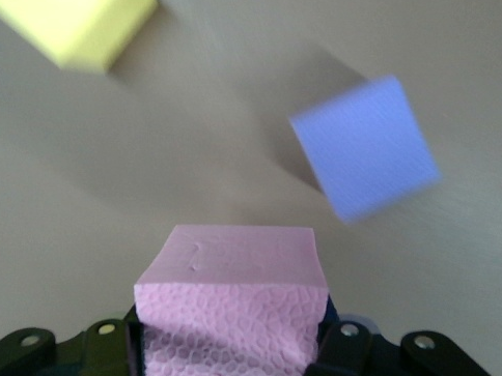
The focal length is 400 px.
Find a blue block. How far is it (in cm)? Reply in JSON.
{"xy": [362, 141], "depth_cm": 21.5}
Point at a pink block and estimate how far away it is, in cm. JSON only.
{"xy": [231, 296], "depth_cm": 13.7}
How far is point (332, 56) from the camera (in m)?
0.266
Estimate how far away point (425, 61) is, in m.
0.266
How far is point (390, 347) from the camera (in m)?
0.114
